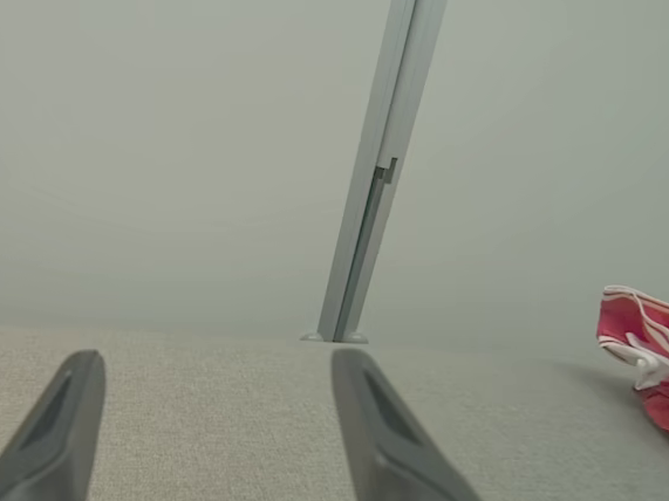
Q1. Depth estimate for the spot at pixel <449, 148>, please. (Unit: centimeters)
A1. Somewhere near 81.6 cm.

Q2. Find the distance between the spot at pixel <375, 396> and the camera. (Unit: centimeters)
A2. Its depth is about 9.2 cm.

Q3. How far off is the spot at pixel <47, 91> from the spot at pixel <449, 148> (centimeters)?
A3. approx 51.3 cm

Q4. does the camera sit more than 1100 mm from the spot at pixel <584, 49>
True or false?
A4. False

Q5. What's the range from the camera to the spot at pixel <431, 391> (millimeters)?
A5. Estimated at 481 mm.

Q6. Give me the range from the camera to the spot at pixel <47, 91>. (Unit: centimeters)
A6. Looks like 63.1 cm.

